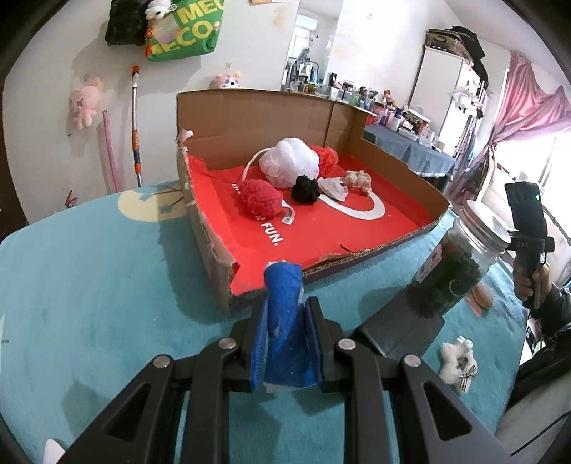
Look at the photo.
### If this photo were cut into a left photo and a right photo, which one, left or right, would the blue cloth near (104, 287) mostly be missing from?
right

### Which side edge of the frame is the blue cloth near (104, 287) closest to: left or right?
left

